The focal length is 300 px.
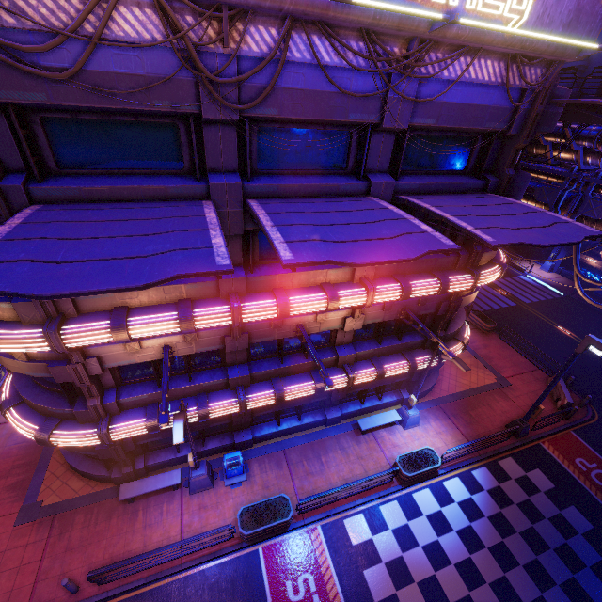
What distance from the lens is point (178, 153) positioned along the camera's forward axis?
8211mm

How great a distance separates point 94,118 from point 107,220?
2.85 metres

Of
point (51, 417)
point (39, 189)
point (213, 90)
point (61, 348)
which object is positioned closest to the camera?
point (213, 90)

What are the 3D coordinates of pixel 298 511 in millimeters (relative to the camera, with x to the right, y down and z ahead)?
(-105, 9347, 13383)

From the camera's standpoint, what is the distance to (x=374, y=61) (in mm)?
7324

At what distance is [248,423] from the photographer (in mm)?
15375

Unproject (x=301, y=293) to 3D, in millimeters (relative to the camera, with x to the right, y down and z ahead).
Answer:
(17, -252, 10766)

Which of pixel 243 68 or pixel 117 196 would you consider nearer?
pixel 243 68

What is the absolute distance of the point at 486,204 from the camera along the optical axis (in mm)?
9555

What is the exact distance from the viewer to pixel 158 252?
17.7ft

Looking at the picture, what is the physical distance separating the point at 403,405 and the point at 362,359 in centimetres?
485

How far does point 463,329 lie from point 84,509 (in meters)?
20.6

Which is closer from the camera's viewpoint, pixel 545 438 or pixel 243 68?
pixel 243 68

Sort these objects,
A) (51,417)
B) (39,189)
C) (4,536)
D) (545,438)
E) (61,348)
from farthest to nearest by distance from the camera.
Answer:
1. (545,438)
2. (4,536)
3. (51,417)
4. (61,348)
5. (39,189)

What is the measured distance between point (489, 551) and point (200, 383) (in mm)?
14122

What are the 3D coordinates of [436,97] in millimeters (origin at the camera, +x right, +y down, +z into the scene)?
(3736, -5597, 8273)

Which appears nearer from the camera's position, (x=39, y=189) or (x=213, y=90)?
(x=213, y=90)

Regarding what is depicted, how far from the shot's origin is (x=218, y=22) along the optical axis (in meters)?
6.31

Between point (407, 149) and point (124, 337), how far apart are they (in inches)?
430

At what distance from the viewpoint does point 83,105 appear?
6.56 metres

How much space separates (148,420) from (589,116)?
2136cm

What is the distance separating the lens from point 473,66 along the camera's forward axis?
27.8 feet

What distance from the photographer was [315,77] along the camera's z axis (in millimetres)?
7648
